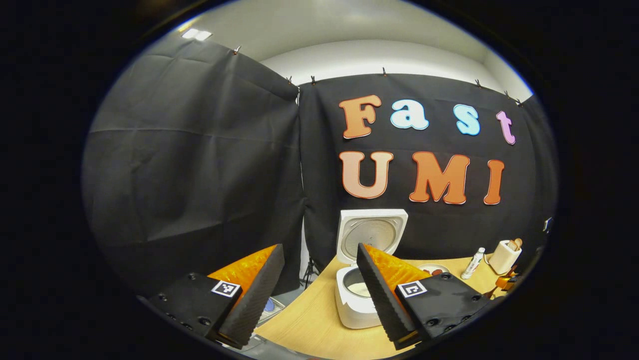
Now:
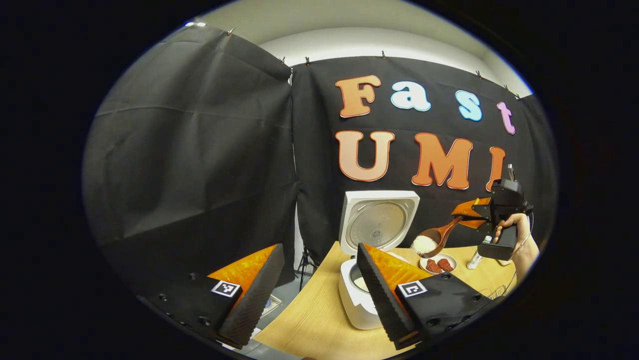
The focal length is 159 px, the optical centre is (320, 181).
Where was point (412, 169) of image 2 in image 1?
[410, 187]
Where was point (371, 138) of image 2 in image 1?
[371, 158]
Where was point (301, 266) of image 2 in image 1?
[306, 275]
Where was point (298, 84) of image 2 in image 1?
[305, 104]
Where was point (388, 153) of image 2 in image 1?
[387, 172]
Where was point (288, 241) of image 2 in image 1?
[295, 251]
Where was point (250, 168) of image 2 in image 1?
[262, 186]
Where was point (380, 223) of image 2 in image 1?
[371, 237]
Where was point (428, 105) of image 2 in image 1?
[426, 123]
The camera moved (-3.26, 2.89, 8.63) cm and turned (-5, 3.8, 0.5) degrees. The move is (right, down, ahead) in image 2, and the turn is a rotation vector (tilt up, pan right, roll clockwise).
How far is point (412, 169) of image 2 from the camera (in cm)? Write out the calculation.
Same point in image 1: (410, 187)
Lens distortion: too large to triangulate
Estimated depth ≈ 71.1 cm
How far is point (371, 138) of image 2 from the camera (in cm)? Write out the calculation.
Same point in image 1: (371, 158)
Lens distortion: too large to triangulate
Estimated depth ≈ 77.7 cm
